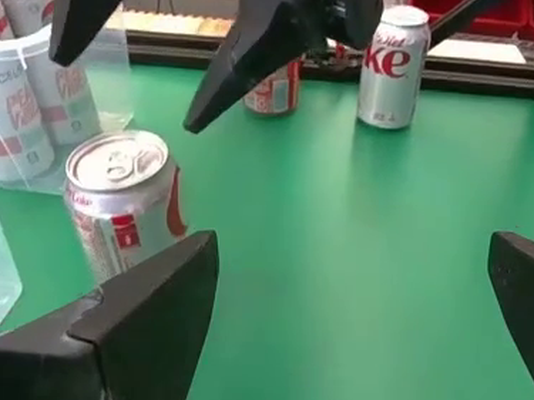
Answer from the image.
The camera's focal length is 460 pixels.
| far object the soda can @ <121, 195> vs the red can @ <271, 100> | The red can. |
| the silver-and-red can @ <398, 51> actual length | 12.8 centimeters. |
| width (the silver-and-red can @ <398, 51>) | 6.1 centimeters. |
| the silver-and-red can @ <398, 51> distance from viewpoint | 45.4 centimeters. |
